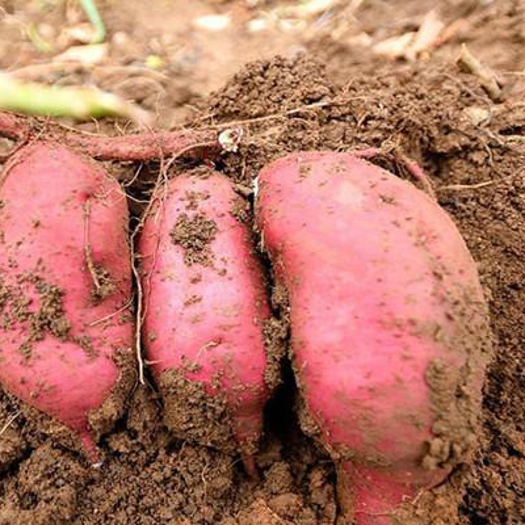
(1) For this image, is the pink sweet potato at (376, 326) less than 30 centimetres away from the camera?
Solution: no
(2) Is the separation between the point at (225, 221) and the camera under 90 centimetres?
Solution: yes
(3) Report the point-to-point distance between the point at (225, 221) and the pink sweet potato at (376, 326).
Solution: About 10.1 centimetres.
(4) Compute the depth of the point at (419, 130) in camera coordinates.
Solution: 53.9 centimetres or so.
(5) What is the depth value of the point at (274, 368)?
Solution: 46.0 centimetres, roughly.
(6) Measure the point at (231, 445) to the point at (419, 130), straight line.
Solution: That's roughly 20.9 centimetres.
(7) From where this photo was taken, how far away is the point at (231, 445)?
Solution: Roughly 47.5 centimetres from the viewpoint.
